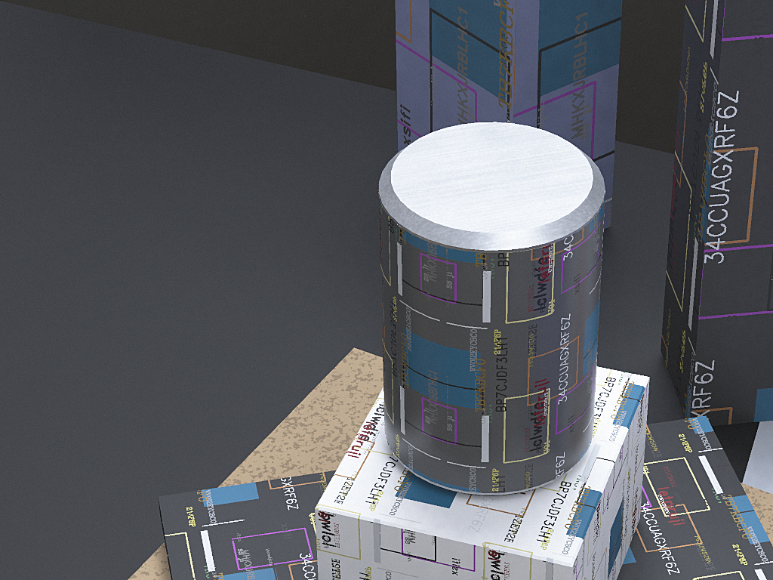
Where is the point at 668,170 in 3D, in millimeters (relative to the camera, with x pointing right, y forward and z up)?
(154, 1166, 65)

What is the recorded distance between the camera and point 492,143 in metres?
0.71

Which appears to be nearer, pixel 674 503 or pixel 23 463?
pixel 674 503

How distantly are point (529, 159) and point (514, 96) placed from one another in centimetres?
33.0

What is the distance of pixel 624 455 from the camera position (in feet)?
2.51

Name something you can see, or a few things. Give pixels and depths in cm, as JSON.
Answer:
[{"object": "can", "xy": [490, 306], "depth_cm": 68.1}]

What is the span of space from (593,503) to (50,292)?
0.43 m

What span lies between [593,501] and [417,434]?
0.07 m

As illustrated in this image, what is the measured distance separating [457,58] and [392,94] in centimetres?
18.3

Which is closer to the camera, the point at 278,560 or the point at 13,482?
the point at 278,560

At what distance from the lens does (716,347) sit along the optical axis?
959mm

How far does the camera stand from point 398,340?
27.98 inches

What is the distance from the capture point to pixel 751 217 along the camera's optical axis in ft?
3.02

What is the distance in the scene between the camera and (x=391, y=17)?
154.0 centimetres

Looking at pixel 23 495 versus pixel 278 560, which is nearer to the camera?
pixel 278 560

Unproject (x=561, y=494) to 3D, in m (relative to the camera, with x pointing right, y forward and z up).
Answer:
(0.060, 0.734, -0.070)

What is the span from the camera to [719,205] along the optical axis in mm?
913

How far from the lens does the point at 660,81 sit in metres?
1.47
